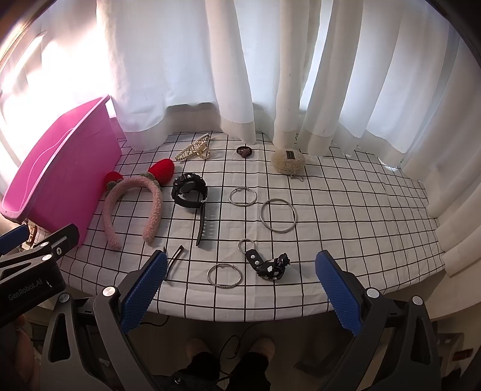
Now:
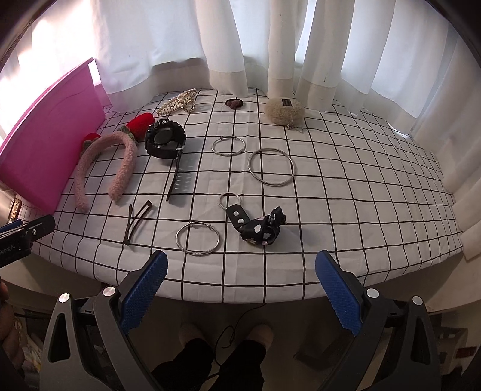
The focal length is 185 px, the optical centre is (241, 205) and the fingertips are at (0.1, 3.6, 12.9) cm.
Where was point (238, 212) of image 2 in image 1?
[254, 255]
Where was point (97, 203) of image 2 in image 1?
[129, 242]
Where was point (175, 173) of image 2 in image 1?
[200, 221]
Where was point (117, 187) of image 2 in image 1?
[150, 232]
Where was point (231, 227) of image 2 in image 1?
[249, 266]
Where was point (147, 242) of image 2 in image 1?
[183, 278]
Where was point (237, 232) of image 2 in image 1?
[254, 271]
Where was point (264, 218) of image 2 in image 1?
[274, 260]
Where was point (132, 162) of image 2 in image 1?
[160, 209]
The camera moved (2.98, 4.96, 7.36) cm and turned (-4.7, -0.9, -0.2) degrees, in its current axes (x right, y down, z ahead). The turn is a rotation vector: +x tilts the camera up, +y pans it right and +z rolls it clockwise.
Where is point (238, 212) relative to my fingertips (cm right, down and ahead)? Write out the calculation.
Same point in image 1: (254, 255)
Lens distortion: too large to triangulate
Depth ≈ 22.8 cm
Right of the camera = (x - centre x) · depth / focal length = (238 - 241) · 22.8 / 185 = -0.4 cm
Down from the camera = (y - centre y) · depth / focal length = (212 - 205) · 22.8 / 185 = 0.9 cm
From the fingertips = (right, down, depth) - fingertips = (-0.4, 0.9, 22.8) - (0.1, 3.6, 12.9) = (-0.5, -2.7, 9.9) cm
Would the fingertips close on that exact spot? no
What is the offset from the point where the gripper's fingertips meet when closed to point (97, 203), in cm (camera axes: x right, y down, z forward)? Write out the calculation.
Same point in image 1: (129, 242)
Lens distortion: too large to triangulate
Depth ≈ 24.1 cm
Right of the camera ≈ -24.1 cm
Down from the camera ≈ -0.3 cm
From the fingertips = (right, down, depth) - fingertips = (-24.1, -0.3, 24.1) - (0.1, 3.6, 12.9) = (-24.2, -3.9, 11.2) cm
Would the fingertips close on that exact spot? no
